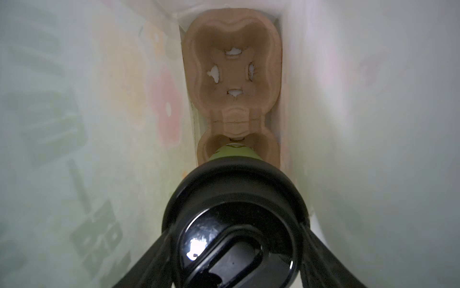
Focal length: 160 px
- fingertips → the brown cup carrier at (233, 95) (cm): 17
